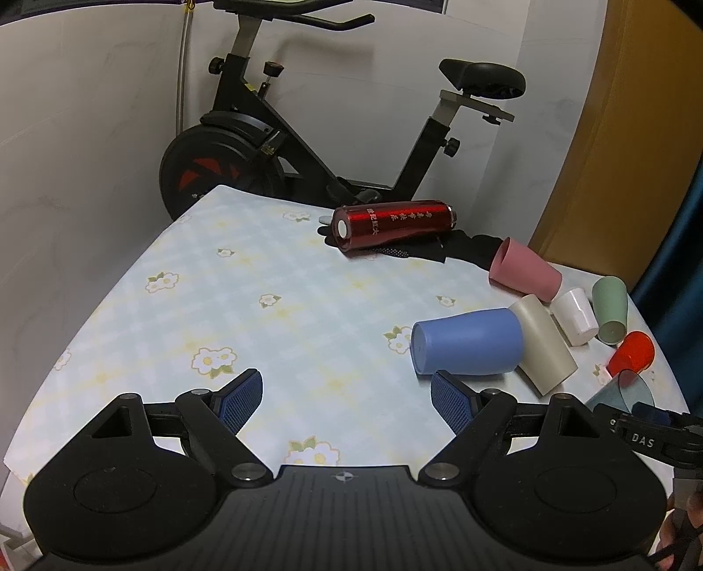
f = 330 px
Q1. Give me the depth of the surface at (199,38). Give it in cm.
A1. 74.3 centimetres

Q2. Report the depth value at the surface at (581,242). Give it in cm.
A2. 51.7 centimetres

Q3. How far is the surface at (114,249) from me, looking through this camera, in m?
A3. 0.821 metres

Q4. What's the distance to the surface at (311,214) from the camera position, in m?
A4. 0.507 metres

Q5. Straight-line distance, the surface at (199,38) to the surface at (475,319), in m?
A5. 1.180 metres

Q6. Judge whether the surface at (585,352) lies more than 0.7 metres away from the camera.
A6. No

